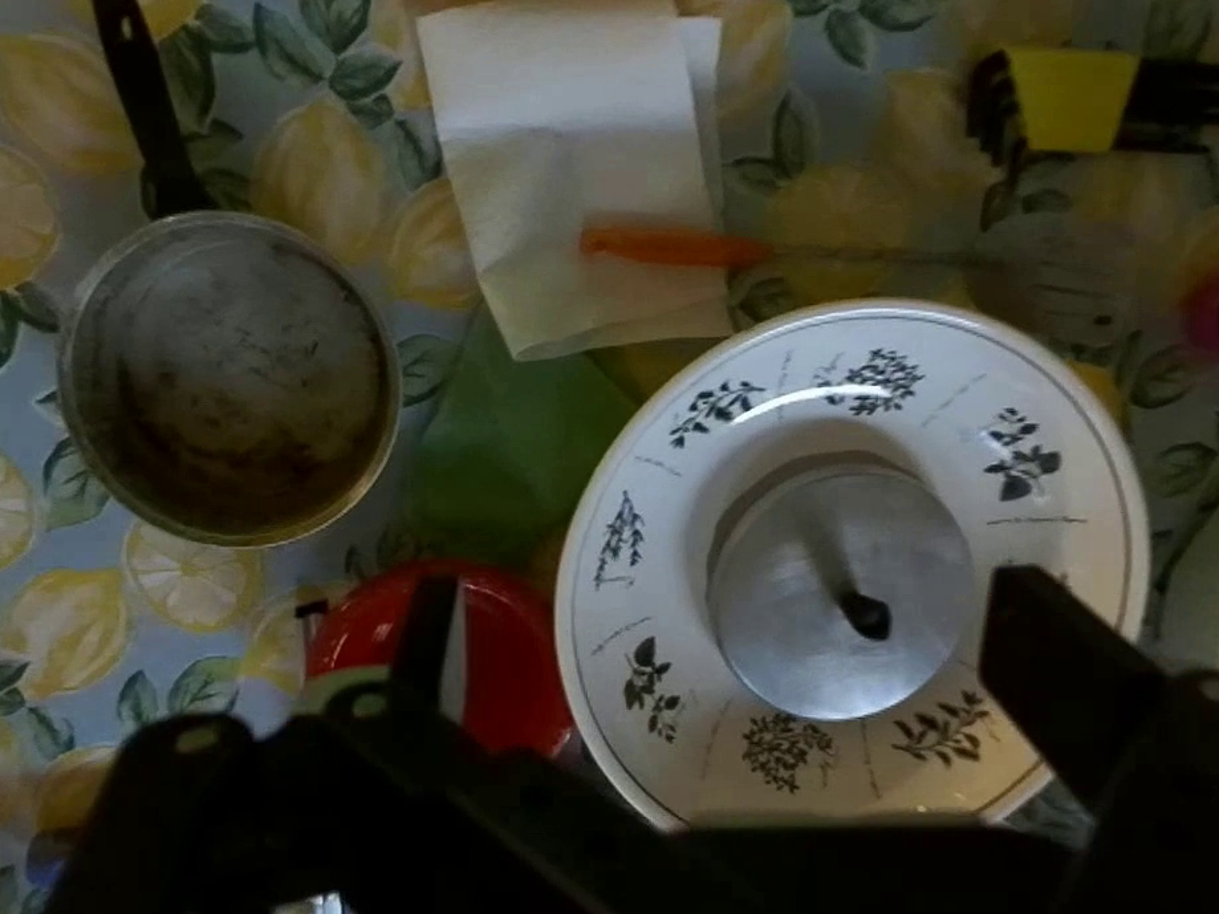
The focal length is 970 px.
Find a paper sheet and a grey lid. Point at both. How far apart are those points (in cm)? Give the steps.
Paper sheet: pixel (563, 146), depth ≈ 50.9 cm
Grey lid: pixel (821, 636), depth ≈ 53.7 cm
Offset in the image plane ≈ 29.7 cm
Depth offset = 53.7 - 50.9 = 2.8 cm
Distance = √(offset in the image plane² + depth offset²) = √(29.7² + 2.8²) = 29.8 cm
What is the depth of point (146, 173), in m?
0.490
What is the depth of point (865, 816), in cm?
56.4
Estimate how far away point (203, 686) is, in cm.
57.9
